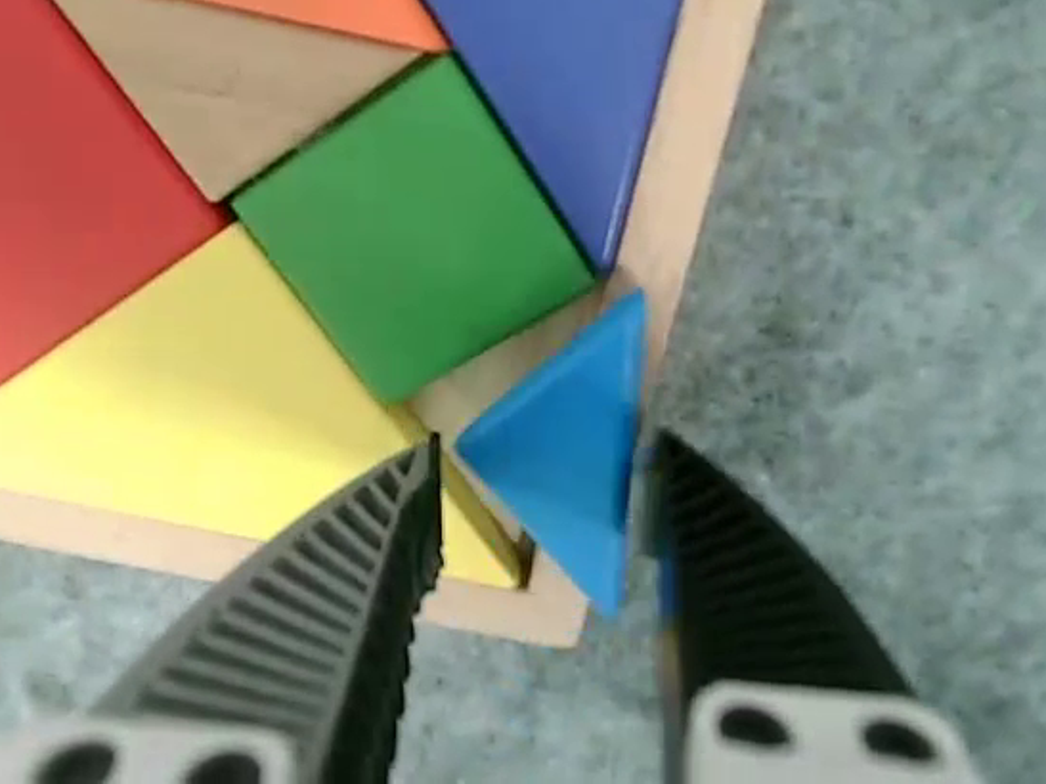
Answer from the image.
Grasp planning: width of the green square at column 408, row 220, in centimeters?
3.6cm

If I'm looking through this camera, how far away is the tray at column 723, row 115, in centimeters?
10.9cm

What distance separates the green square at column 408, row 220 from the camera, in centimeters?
11.4cm

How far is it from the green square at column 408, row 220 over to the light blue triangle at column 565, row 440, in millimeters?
36mm

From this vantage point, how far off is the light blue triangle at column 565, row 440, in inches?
4.6in

